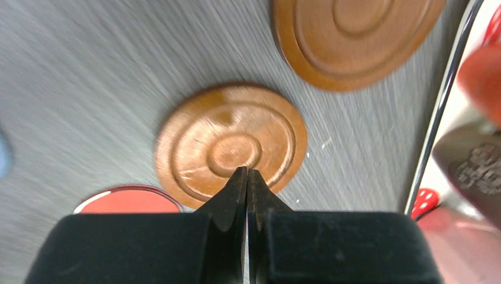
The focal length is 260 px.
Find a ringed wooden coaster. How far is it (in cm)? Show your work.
Pixel: (235, 127)
Edge pixels: (155, 157), (305, 127)
Size in the image = √((305 - 155)² + (157 - 127)²) = 153 px
Physical size ≈ 10.5 cm
Distance from the camera = focal length · physical size / size in the image = 260 · 10.5 / 153 = 17.8 cm
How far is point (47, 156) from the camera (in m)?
0.156
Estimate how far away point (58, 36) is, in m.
0.123
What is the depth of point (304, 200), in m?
0.247
